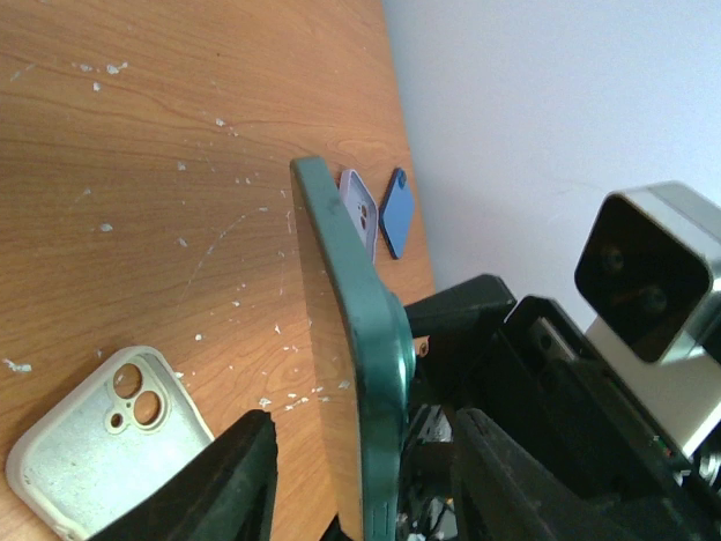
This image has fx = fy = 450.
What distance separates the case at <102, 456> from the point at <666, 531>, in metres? approx. 0.208 metres
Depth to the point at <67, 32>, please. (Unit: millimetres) approx. 212 millimetres
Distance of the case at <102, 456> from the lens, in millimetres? approx. 195 millimetres
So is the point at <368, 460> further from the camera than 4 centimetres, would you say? yes
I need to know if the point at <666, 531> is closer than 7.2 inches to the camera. yes
